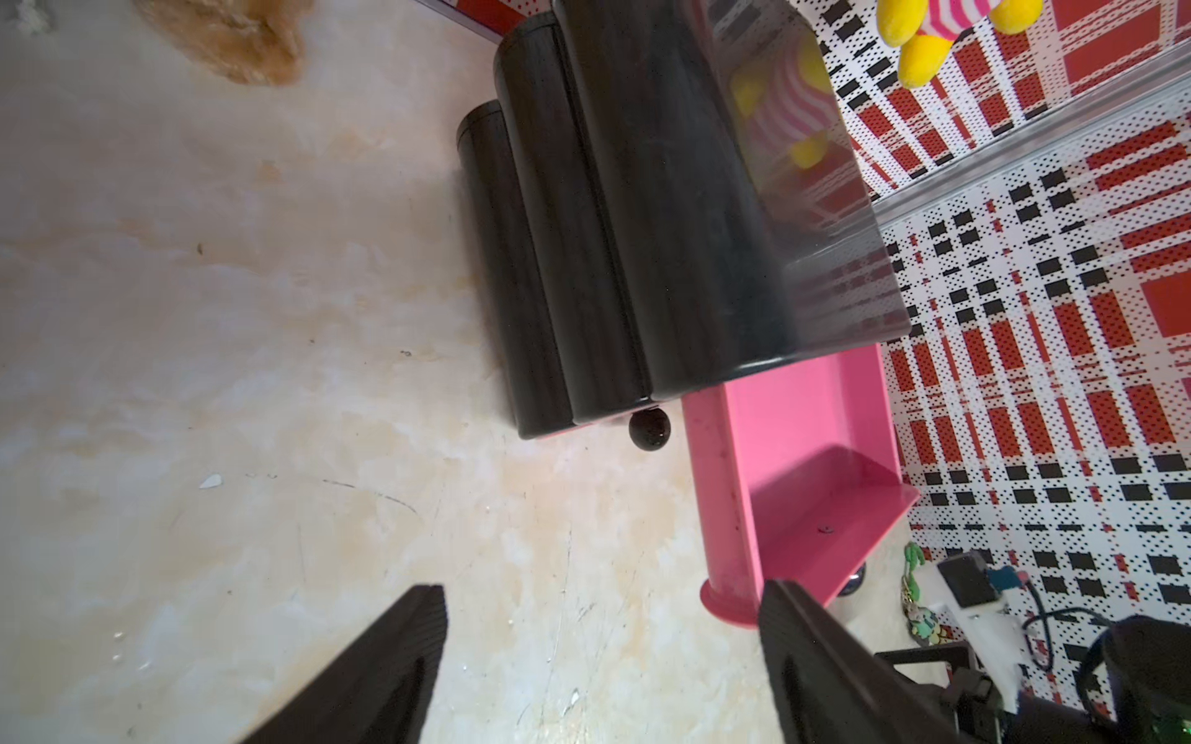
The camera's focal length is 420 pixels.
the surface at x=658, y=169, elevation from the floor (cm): 16.0
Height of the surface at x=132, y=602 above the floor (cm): 0.0
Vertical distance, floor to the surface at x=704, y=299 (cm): 16.4
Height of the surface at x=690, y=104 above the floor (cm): 17.4
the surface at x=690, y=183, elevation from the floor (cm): 16.9
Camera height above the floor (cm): 24.6
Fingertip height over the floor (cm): 16.2
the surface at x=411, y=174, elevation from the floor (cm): 0.0
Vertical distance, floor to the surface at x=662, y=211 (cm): 15.8
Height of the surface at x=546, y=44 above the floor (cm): 11.5
